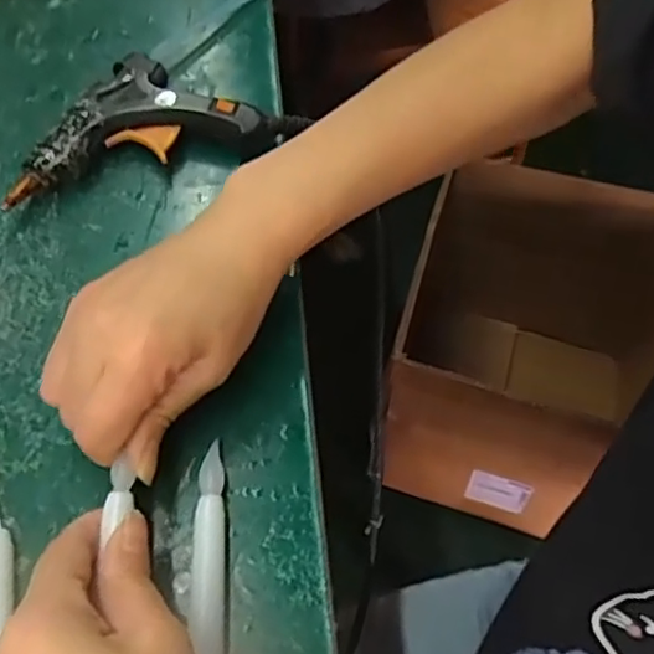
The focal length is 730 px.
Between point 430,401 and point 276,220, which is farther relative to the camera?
point 430,401

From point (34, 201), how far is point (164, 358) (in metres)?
0.17

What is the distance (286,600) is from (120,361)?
115 mm

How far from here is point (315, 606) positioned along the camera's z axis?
294mm

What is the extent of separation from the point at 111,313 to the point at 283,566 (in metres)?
0.12

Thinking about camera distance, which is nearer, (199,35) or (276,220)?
(276,220)

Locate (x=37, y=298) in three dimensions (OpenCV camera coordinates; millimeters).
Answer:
(-145, -15, 362)

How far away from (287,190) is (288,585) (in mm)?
162

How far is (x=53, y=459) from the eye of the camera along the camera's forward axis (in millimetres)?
323

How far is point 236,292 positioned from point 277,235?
1.20 inches

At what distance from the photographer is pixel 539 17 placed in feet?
1.11

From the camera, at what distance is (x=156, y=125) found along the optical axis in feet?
1.32

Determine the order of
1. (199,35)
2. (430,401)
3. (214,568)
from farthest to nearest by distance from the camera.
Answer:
(430,401) → (199,35) → (214,568)

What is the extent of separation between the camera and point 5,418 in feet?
1.09

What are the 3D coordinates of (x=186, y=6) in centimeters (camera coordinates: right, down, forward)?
(-9.6, -22.0, 48.4)

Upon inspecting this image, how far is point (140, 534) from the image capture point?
0.903 feet

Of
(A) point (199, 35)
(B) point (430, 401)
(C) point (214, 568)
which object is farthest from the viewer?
(B) point (430, 401)

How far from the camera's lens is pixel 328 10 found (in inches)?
38.85

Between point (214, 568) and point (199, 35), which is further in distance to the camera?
point (199, 35)

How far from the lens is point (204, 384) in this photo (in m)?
0.30

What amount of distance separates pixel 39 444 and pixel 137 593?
10.1 centimetres

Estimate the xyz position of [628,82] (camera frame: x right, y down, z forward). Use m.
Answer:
(0.125, -0.102, 0.298)

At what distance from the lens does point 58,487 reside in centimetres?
31.5
